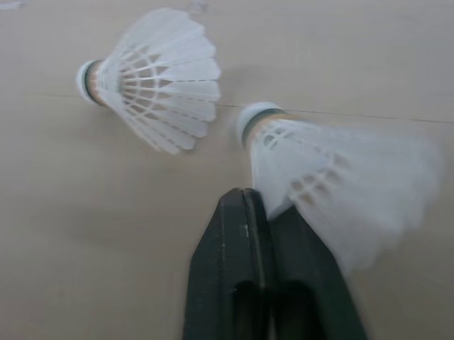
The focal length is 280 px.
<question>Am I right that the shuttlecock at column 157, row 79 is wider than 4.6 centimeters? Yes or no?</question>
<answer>yes</answer>
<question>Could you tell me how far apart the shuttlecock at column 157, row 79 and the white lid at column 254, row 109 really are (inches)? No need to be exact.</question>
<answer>2</answer>
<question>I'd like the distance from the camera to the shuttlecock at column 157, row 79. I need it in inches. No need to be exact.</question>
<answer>6</answer>
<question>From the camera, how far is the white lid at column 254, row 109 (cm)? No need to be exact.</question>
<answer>13</answer>
